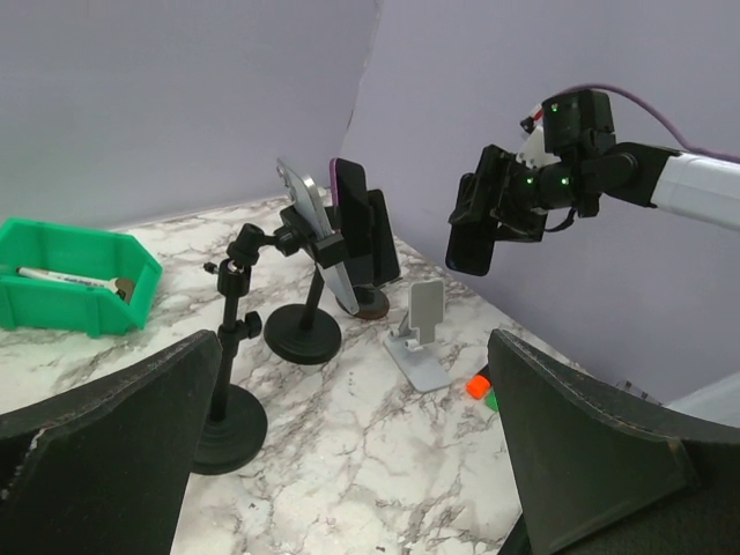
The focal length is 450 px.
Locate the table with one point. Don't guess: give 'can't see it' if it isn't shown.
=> (348,464)
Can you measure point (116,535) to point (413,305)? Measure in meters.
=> It's about 0.555 m.
